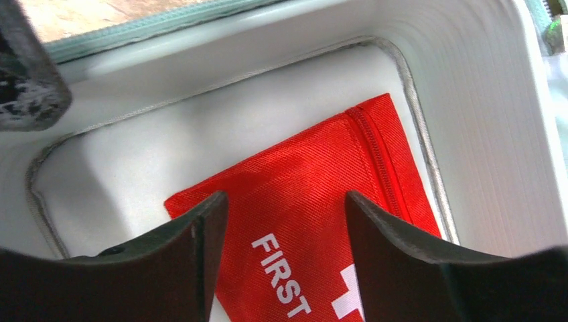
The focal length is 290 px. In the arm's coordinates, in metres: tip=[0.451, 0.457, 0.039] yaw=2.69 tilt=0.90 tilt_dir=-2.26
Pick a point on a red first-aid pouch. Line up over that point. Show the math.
Red first-aid pouch: pixel (287, 281)
Going straight down, the gripper lands at: (286, 195)
Gap right in the image ≈ 0.001 m
Gap up in the image ≈ -0.045 m
Image right, in the arm's axes = (cos(yaw), sin(yaw)) = (cos(2.69), sin(2.69)) = (-0.900, 0.436)
Image up, in the arm's axes = (-sin(yaw), cos(yaw)) = (-0.436, -0.900)
Move = gap right × image right + gap up × image up = 0.001 × (-0.900, 0.436) + (-0.045) × (-0.436, -0.900) = (0.019, 0.041) m
New position = tip + move = (0.451, 0.457) + (0.019, 0.041) = (0.470, 0.498) m
Distance to move = √(0.019² + 0.041²) = 0.045 m
Lined up before moving (within 0.02 m)? 0.045 ≥ 0.02, so no
